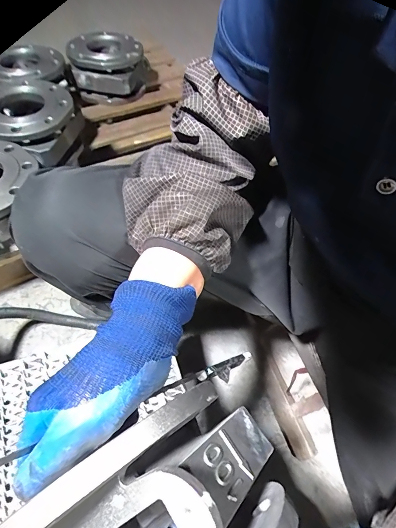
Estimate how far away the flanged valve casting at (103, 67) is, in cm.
93.1
